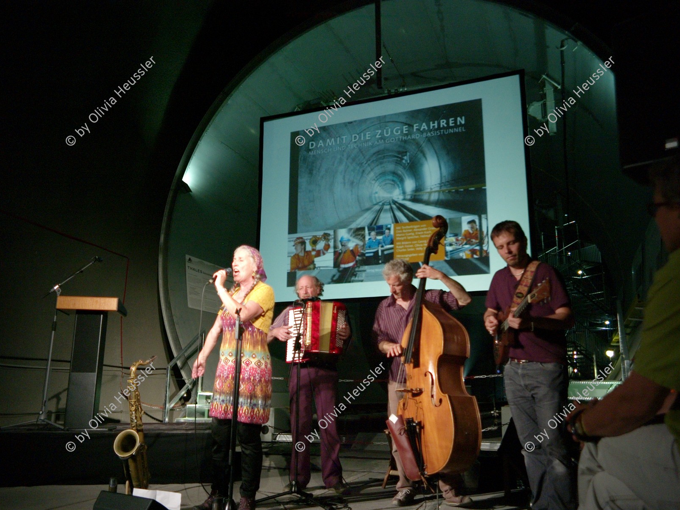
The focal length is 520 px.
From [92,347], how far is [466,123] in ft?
14.1

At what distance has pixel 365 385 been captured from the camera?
7.37 m

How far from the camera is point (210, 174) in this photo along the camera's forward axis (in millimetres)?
7351

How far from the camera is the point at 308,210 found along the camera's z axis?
19.8ft

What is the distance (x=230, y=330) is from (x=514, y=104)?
3695mm

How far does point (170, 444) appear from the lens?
14.2 feet

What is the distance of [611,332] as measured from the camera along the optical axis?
9.87 meters

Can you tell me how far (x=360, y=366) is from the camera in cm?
800

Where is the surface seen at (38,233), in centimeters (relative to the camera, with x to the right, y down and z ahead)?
(-296, -22, 508)

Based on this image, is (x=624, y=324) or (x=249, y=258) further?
(x=624, y=324)

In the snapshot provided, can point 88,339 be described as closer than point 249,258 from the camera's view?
No

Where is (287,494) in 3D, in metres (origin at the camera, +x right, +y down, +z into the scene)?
(-0.38, 1.77, 3.81)

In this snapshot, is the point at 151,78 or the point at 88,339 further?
the point at 151,78

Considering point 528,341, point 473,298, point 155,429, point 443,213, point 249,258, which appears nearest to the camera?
point 528,341

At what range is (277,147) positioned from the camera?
632cm

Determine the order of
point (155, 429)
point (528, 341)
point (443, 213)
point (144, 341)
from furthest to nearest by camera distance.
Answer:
point (144, 341)
point (443, 213)
point (155, 429)
point (528, 341)

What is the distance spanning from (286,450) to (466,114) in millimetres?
4379

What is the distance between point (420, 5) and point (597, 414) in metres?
5.86

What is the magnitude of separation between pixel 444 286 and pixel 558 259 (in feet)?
17.7

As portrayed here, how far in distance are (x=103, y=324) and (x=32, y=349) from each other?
0.88 meters

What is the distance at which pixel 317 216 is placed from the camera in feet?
19.6

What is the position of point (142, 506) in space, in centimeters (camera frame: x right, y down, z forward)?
(-81, 103, 211)

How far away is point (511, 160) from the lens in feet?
16.9
